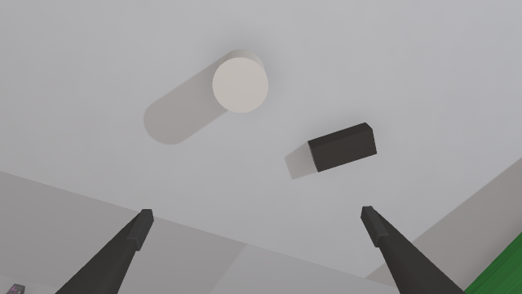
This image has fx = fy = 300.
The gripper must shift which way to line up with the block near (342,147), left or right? right
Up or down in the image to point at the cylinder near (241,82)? up
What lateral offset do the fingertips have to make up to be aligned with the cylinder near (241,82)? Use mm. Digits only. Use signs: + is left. 16
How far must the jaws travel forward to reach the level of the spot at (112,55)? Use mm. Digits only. 242
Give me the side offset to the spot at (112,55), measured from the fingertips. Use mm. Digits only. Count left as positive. 169
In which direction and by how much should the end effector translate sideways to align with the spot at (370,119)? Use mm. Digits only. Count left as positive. -153
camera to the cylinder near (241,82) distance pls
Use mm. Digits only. 302
